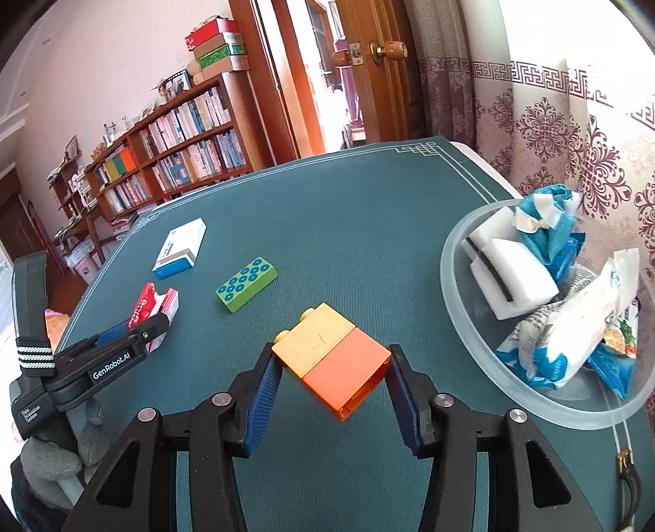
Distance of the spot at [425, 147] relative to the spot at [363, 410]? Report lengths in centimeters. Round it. 46
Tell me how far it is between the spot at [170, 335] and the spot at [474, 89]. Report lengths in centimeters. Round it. 91
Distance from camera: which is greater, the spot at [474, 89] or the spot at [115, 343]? spot at [474, 89]
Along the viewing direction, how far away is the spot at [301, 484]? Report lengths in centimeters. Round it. 12
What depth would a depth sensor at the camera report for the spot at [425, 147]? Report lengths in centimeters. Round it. 44
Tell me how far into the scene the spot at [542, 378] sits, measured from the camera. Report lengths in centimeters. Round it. 10
